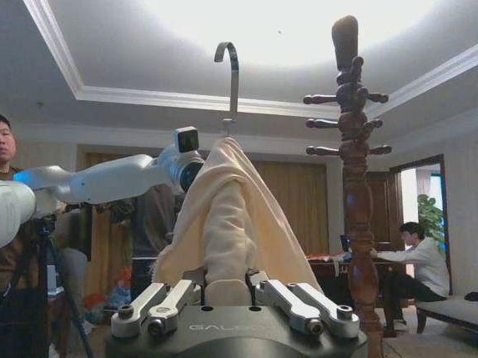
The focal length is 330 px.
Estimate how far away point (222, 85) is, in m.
3.42
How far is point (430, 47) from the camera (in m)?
2.68
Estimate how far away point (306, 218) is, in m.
5.49
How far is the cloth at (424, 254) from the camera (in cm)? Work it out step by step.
Physical span ≈ 37.7 cm
Edge pixels: (414, 271), (434, 240)
Span in pixels = √((434 - 414)² + (271 - 240)²) = 37 px
Distance from the camera = focal length × physical span / span in pixels = 330 × 37.7 / 37 = 336.2 cm
